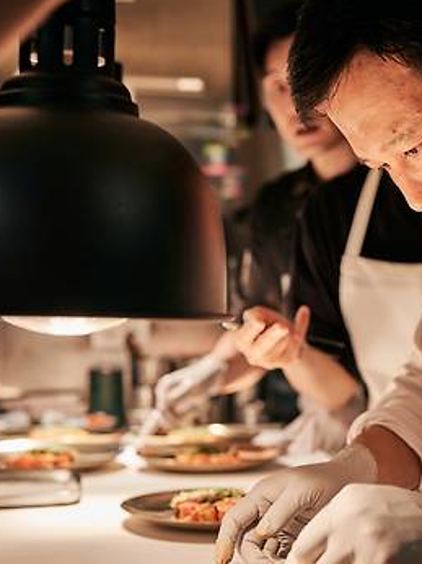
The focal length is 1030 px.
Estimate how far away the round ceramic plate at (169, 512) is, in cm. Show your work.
Opposite edges: (122, 501), (240, 497)
True size ~ 23.1 cm
Size in the image = sqrt((240 - 122)**2 + (501 - 497)**2) = 118 px
Depth = focal length * true size / size in the image = 1030 * 23.1 / 118 = 201.6 cm
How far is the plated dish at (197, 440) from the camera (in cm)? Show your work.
Opposite edges: (138, 446), (258, 431)
True size ~ 37.1 cm
Size in the image = sqrt((258 - 138)**2 + (446 - 431)**2) = 121 px
Depth = focal length * true size / size in the image = 1030 * 37.1 / 121 = 315.8 cm
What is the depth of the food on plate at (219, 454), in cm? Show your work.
Opposite edges: (173, 458), (278, 452)
True size ~ 28.1 cm
Size in the image = sqrt((278 - 173)**2 + (458 - 452)**2) = 105 px
Depth = focal length * true size / size in the image = 1030 * 28.1 / 105 = 275.6 cm
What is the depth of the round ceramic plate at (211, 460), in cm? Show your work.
Opposite edges: (146, 467), (275, 459)
True size ~ 33.5 cm
Size in the image = sqrt((275 - 146)**2 + (467 - 459)**2) = 129 px
Depth = focal length * true size / size in the image = 1030 * 33.5 / 129 = 267.5 cm
